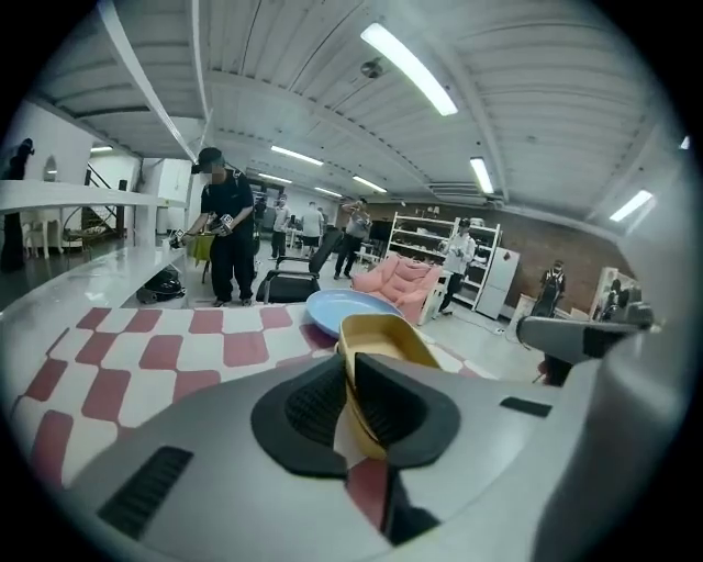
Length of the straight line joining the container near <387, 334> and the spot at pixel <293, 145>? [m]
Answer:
4.60
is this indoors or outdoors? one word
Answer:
Indoors
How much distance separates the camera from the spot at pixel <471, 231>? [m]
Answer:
3.45
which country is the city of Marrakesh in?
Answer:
Morocco
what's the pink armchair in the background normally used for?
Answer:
Sitting on
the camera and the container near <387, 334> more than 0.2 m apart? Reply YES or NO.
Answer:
NO
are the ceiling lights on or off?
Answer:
The ceiling lights are on.
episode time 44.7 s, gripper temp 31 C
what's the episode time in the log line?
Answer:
The episode time is 44.7 s.
